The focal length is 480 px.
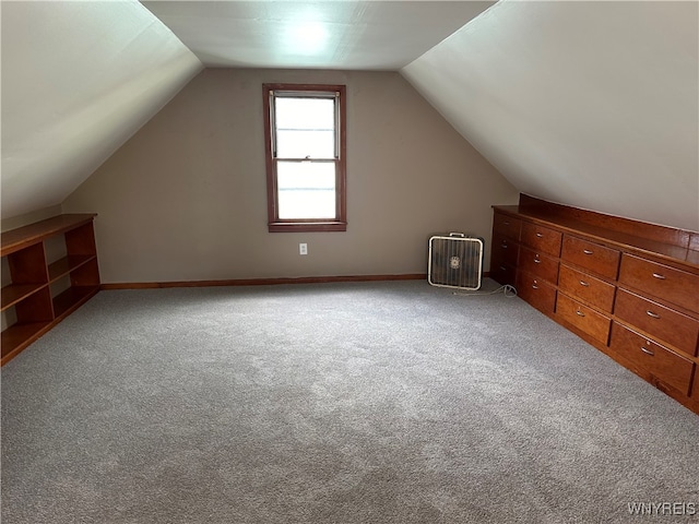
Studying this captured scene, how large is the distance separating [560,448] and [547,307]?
5.94ft

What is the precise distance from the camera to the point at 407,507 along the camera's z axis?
1.80m

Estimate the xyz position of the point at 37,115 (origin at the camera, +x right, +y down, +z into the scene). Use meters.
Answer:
(-1.54, -0.73, 2.38)

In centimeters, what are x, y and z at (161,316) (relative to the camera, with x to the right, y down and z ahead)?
(-149, 43, 379)

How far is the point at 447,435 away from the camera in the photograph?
7.34 ft

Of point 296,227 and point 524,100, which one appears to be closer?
point 524,100

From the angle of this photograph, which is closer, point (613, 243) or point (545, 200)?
point (613, 243)

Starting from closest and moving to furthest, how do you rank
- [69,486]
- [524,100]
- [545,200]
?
[69,486] < [524,100] < [545,200]

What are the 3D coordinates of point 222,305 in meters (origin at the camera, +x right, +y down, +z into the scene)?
(-1.07, 0.36, 4.05)

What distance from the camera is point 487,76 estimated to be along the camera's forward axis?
3.01 metres

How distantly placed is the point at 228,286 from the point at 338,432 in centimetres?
264

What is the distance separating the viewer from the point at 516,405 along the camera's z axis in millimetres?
2484

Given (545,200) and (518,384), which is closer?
(518,384)

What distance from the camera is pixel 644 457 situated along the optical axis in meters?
2.06

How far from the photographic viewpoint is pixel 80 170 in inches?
151

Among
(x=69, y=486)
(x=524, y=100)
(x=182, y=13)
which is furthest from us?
(x=524, y=100)

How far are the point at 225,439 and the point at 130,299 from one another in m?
2.45

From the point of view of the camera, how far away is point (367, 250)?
470 centimetres

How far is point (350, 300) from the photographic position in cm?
416

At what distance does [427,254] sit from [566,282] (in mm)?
1505

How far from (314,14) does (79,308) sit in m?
3.00

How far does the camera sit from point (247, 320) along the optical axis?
3.69m

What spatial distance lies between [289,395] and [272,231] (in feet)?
7.32
